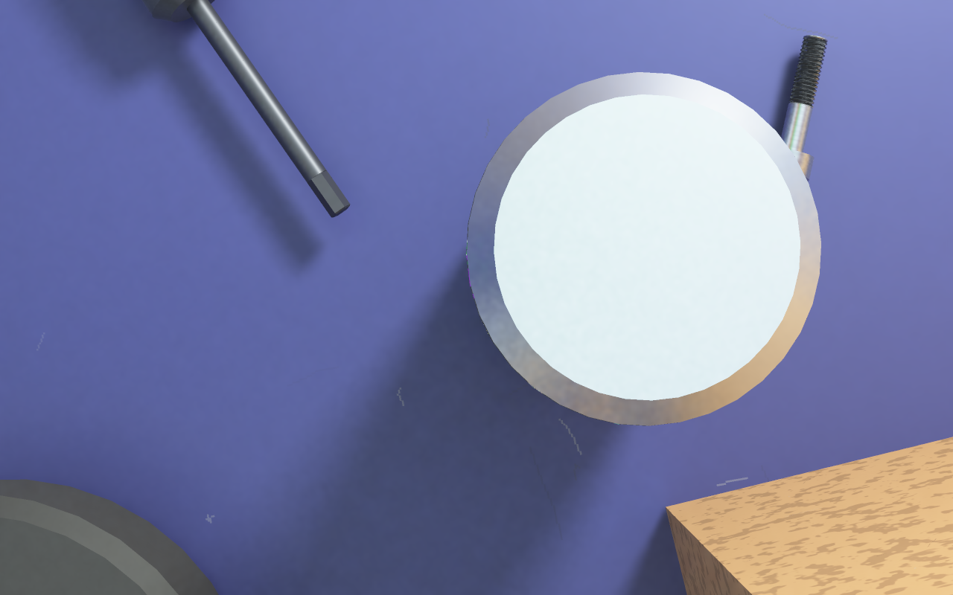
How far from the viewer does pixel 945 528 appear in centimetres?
24.4

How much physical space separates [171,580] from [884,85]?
8.04 inches

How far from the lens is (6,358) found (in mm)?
340

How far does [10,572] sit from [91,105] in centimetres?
11.3

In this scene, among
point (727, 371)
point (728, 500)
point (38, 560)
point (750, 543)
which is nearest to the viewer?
point (727, 371)

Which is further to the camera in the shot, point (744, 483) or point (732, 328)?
point (744, 483)

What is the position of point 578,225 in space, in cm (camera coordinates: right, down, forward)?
(1.5, -1.1, 20.5)

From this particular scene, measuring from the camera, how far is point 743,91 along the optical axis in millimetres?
340

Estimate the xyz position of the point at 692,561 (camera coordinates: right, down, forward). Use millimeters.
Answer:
(48, 58, 309)

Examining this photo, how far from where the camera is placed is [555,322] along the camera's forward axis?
0.205 m

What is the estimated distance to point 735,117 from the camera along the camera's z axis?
0.677 ft

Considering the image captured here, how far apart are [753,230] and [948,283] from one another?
0.153 m

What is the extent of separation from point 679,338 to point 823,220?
5.79 inches

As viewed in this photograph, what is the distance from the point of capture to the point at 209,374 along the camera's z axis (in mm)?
339

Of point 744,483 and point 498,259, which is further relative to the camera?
point 744,483

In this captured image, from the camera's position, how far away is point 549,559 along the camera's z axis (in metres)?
0.338

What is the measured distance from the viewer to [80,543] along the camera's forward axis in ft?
0.997
